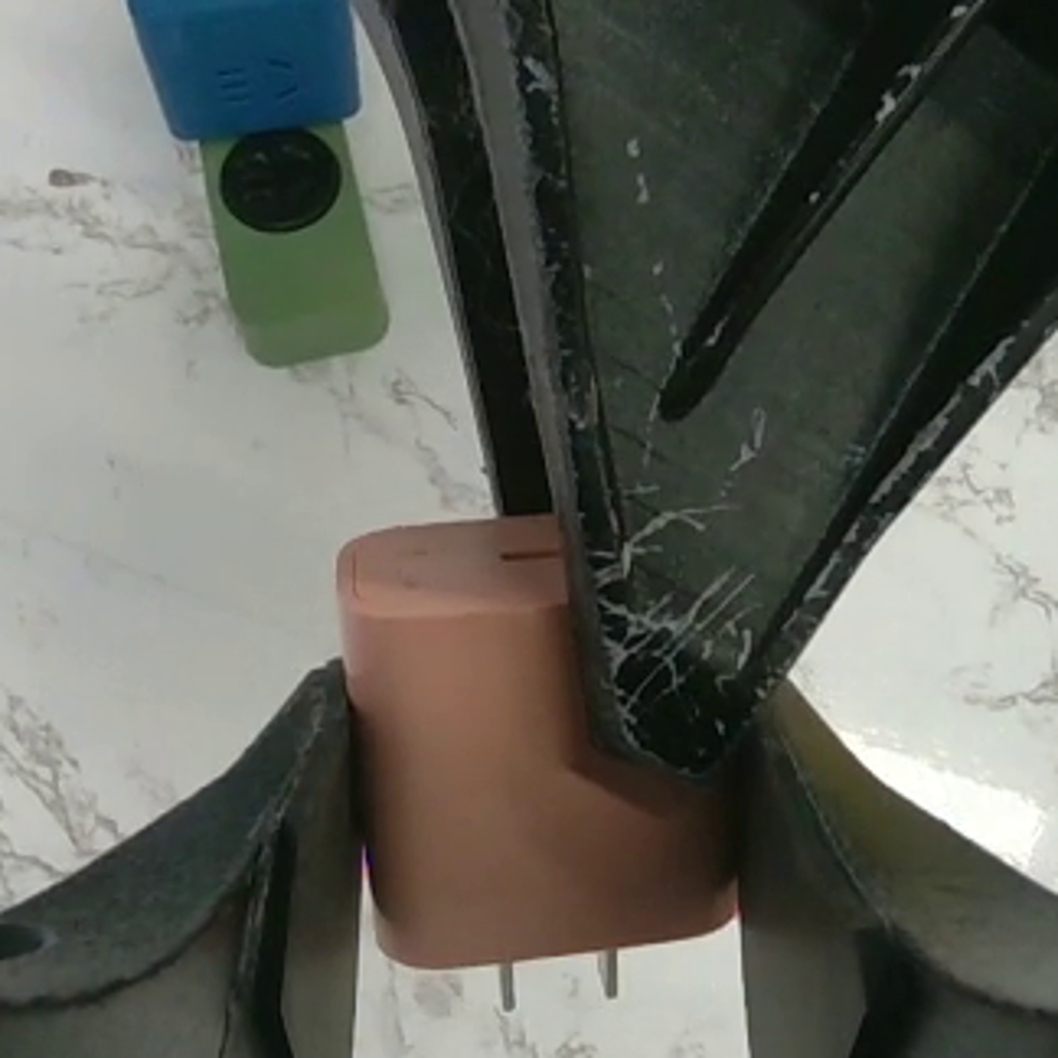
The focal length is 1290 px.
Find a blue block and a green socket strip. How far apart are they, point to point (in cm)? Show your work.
Blue block: at (236, 1), depth ≈ 34.0 cm
Green socket strip: at (285, 204), depth ≈ 39.0 cm
Difference across the image ≈ 4.1 cm
Depth difference = 39.0 − 34.0 = 5.0 cm
Distance = √(difference across the image² + depth difference²) = √(4.1² + 5.0²) = 6.5 cm
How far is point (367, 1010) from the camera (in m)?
0.114
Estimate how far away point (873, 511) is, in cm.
11.8
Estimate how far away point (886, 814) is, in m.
0.099
